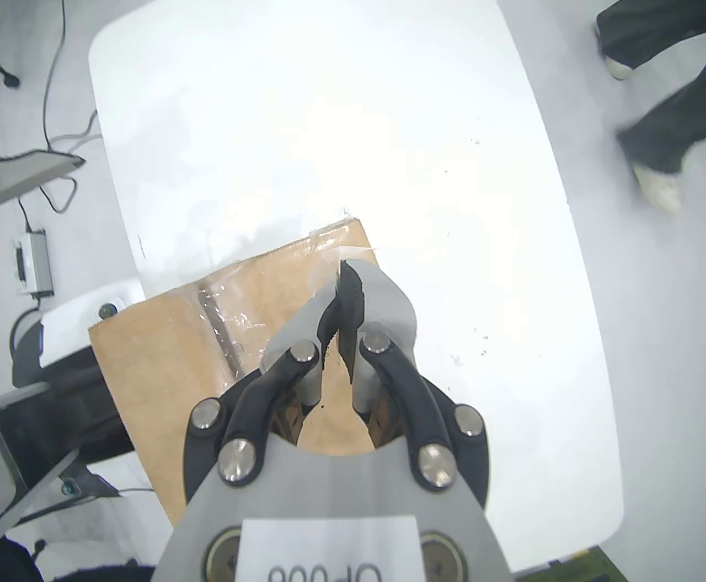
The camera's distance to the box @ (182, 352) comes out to 19.7 centimetres.
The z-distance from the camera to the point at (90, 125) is 99.0 centimetres.
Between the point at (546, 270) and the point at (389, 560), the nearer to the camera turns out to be the point at (389, 560).
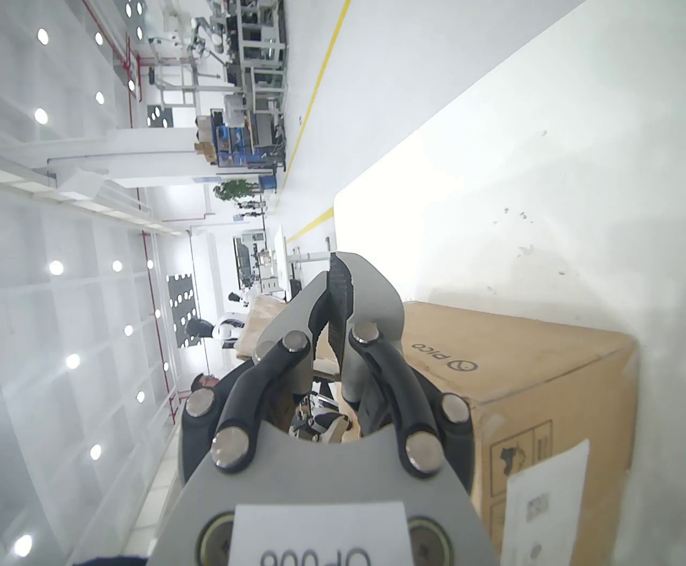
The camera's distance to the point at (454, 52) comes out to 97.7 centimetres.
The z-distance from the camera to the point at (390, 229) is 50.5 centimetres.
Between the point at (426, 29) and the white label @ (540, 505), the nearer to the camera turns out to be the white label @ (540, 505).
